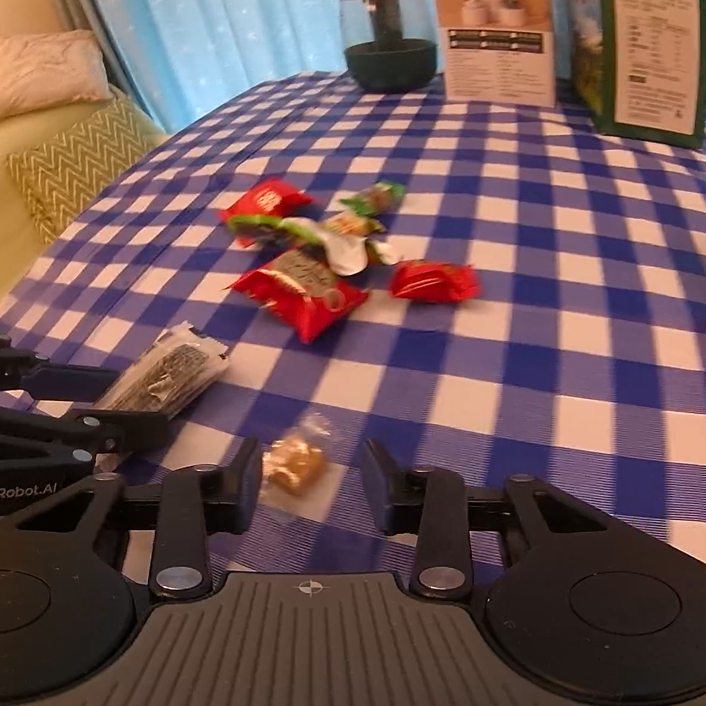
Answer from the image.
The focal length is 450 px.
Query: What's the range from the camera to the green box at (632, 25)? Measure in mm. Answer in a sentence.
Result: The depth of the green box at (632, 25) is 249 mm.
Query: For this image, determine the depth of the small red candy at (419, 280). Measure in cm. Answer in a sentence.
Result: The small red candy at (419, 280) has a depth from the camera of 22.8 cm.
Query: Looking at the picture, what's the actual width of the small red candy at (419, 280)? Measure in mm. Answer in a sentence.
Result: Edge to edge, the small red candy at (419, 280) spans 21 mm.
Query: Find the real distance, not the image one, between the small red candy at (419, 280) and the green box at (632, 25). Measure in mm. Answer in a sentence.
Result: Measured in 3D, the distance from the small red candy at (419, 280) to the green box at (632, 25) is 350 mm.
